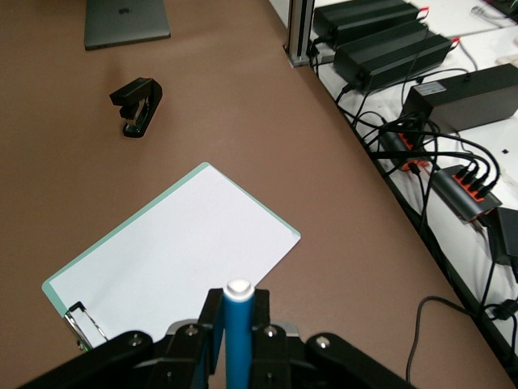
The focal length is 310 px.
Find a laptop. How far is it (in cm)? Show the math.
Position in the image: (116, 22)
Opposite edges: (85, 25), (168, 25)
Size in pixels = 168 - 85 = 83 px
Actual size ≈ 22.1 cm
Depth = focal length · actual size / size in pixels = 310 · 22.1 / 83 = 82.5 cm
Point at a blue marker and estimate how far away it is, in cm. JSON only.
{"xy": [238, 292], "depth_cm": 14.9}
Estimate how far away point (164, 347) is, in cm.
11.4
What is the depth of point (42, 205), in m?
0.509
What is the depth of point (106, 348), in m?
0.104
